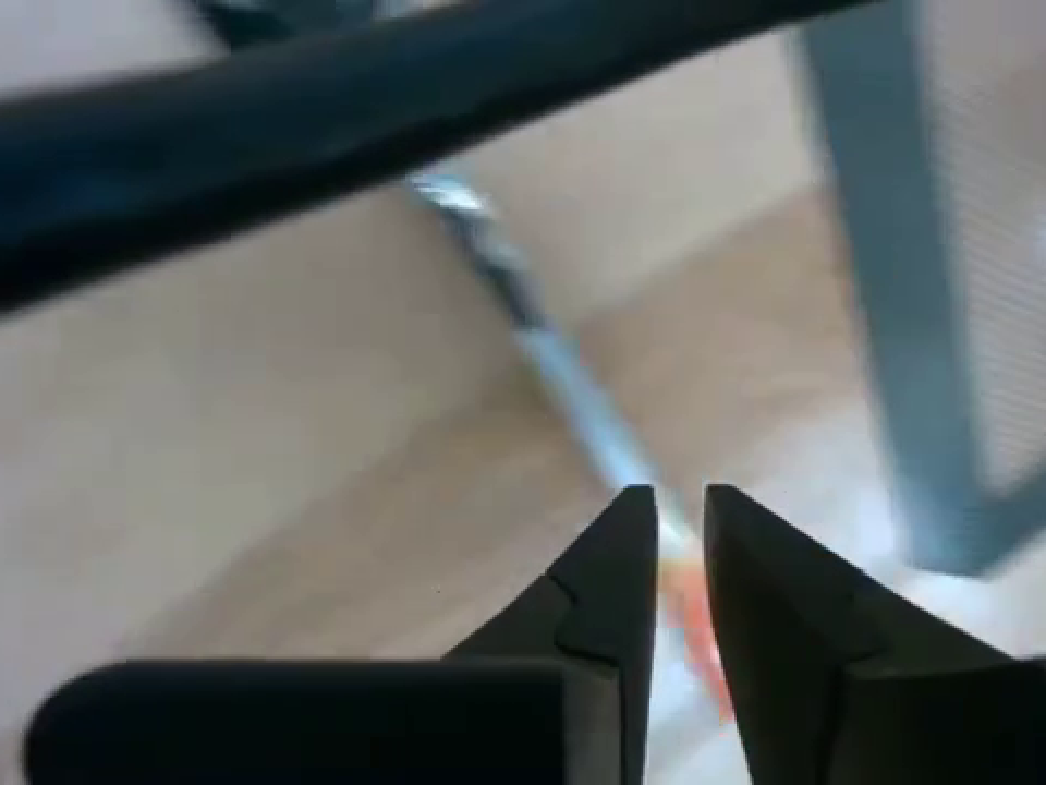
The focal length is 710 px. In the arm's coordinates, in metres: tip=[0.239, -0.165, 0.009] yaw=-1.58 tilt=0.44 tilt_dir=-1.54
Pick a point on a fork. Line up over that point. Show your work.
Fork: at (548, 363)
Going straight down, the gripper lands at: (632, 477)
Offset right in the picture ≈ -0.015 m
Offset up in the picture ≈ 0.023 m
Picture right, in the arm's axes = (cos(yaw), sin(yaw)) = (cos(-1.58), sin(-1.58)) = (-0.009, -1.000)
Picture up, in the arm's axes = (-sin(yaw), cos(yaw)) = (1.000, -0.009)
Move = offset right * picture right + offset up * picture up = -0.015 * (-0.009, -1.000) + 0.023 * (1.000, -0.009) = (0.023, 0.015) m
New position = tip + move = (0.239, -0.165) + (0.023, 0.015) = (0.262, -0.150) m
Length of the move = sqrt(0.023^2 + 0.015^2) = 0.027 m
Lined up already (within 0.02 m)? 0.027 >= 0.02, so no
